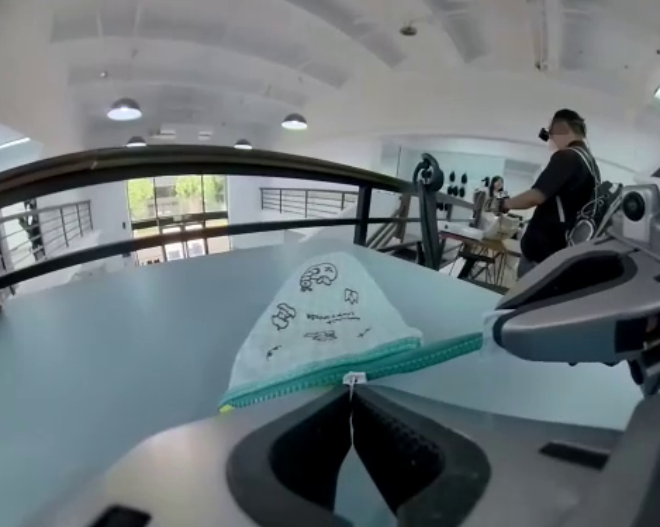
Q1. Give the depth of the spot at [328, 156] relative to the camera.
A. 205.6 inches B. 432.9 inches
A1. A

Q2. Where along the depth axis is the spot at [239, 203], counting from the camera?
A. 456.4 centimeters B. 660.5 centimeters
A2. B

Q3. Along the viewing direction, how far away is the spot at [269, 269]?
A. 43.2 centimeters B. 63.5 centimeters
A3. A

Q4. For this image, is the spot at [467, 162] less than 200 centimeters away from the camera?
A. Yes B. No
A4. B

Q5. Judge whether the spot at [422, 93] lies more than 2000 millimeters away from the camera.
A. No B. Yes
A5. B

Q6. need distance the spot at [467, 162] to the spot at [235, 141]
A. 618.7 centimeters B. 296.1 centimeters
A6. A

